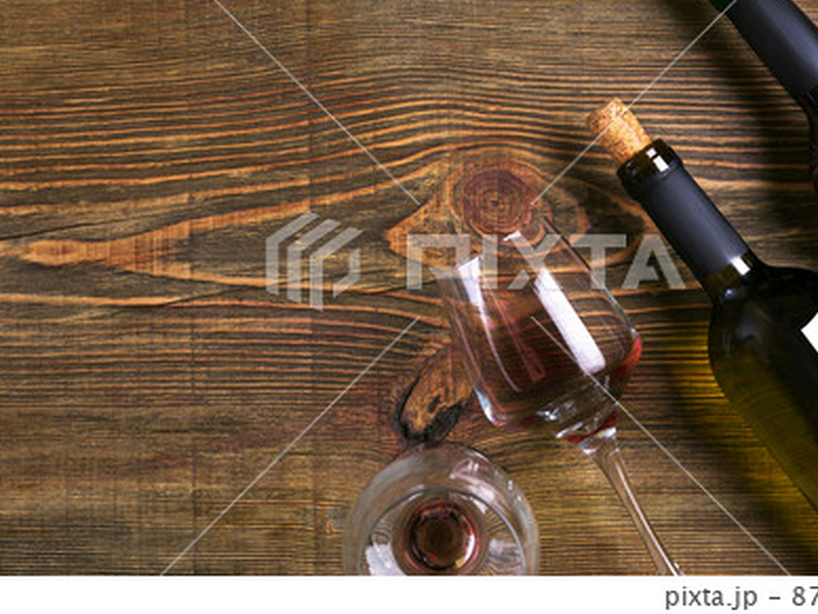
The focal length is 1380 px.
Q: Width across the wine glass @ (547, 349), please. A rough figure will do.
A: ~8 centimetres
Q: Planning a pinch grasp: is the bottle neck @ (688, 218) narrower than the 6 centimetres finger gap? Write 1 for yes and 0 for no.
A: 1
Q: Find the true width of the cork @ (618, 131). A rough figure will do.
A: ~2 centimetres
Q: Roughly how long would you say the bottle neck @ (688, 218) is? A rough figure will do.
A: ~7 centimetres
